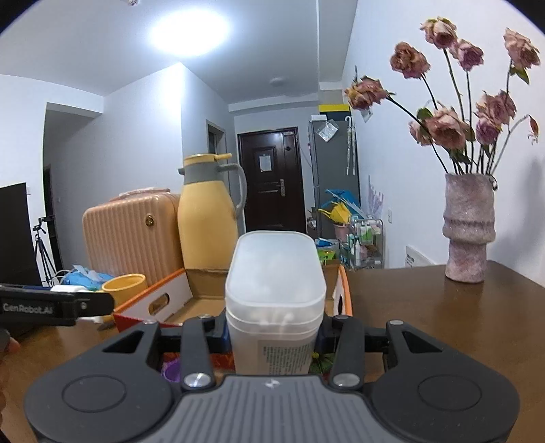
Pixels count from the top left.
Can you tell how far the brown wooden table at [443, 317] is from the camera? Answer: 34.0 centimetres.
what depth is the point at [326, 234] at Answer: 305.7 centimetres.
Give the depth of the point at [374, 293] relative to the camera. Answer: 47.1 centimetres.
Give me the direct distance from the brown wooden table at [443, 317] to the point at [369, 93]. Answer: 39.0 centimetres.
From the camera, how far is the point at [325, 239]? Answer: 307.8 centimetres.
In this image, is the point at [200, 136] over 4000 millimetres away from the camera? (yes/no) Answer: No.
